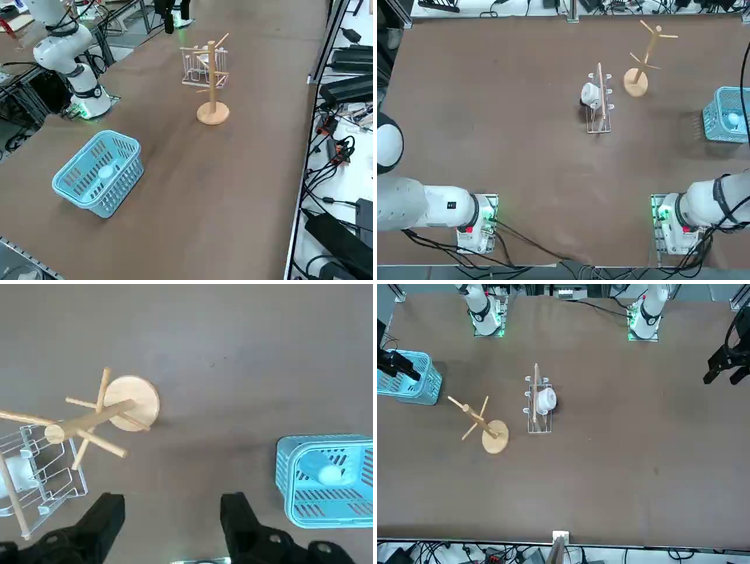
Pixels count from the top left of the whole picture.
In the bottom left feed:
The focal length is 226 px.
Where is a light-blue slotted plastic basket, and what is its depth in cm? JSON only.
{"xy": [296, 512], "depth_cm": 54.4}
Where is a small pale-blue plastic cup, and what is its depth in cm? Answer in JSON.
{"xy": [321, 468], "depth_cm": 55.3}
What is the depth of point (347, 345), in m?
0.56
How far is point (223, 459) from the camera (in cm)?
63.7
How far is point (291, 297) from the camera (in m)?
0.54
